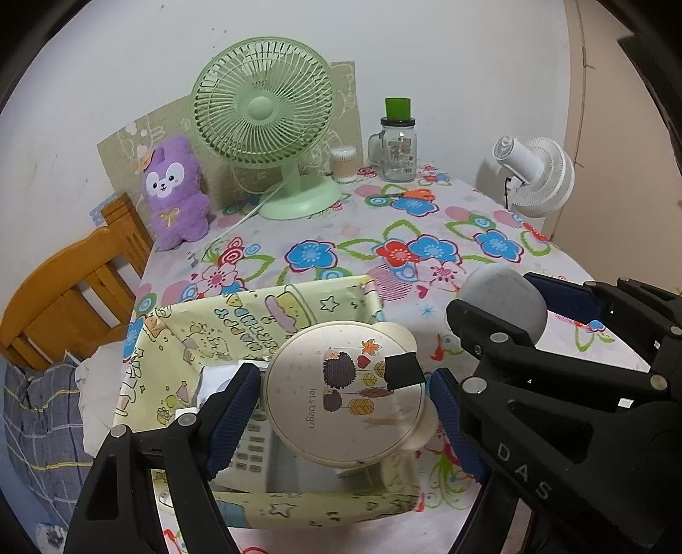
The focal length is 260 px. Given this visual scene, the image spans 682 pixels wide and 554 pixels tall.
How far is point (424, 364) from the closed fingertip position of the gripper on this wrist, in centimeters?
13.5

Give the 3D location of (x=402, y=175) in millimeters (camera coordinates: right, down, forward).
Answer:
(125, -258, 503)

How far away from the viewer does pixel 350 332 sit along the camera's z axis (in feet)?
0.432

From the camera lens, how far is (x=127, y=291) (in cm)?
52.2

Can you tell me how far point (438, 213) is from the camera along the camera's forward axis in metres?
0.417

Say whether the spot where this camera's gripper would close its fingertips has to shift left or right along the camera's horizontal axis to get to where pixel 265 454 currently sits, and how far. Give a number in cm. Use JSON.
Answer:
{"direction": "left", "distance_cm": 5.9}

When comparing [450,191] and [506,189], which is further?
[506,189]

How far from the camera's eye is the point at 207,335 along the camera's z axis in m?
0.206

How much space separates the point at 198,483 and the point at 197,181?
0.520m

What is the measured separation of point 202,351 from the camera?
0.221 meters

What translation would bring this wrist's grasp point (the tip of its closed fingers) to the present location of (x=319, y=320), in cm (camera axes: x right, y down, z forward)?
(-1.8, -1.7, 7.3)

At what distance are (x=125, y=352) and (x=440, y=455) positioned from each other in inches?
16.18

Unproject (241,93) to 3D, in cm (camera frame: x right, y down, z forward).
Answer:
(-13.6, -27.3, 25.1)

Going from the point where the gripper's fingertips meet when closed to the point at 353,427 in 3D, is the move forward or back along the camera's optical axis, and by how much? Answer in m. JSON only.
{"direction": "back", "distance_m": 0.032}

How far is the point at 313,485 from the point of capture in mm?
166

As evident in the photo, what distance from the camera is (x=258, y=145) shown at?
0.317m

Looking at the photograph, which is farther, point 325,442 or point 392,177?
point 392,177

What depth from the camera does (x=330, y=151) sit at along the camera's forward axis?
19.88 inches

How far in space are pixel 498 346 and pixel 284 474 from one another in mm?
187

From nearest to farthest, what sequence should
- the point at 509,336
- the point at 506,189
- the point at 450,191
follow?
the point at 509,336 < the point at 450,191 < the point at 506,189

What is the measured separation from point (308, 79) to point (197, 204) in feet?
0.999

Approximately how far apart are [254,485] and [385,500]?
0.115 metres

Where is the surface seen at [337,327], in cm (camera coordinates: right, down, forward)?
(-0.3, 1.5, 13.4)

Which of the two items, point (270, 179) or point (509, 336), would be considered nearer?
point (509, 336)

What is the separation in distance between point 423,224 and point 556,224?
115.5 centimetres

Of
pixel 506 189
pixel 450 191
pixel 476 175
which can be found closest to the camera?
pixel 450 191

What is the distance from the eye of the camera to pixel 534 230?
1.211 feet
